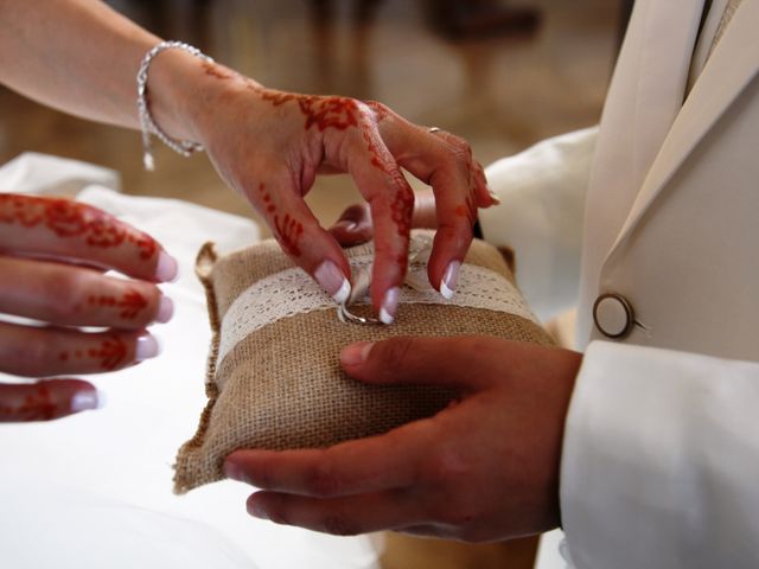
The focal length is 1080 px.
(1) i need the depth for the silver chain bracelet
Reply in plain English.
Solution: Its depth is about 0.638 m.
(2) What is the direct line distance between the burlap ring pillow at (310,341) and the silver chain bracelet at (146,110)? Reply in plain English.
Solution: I'd say 0.222 m.
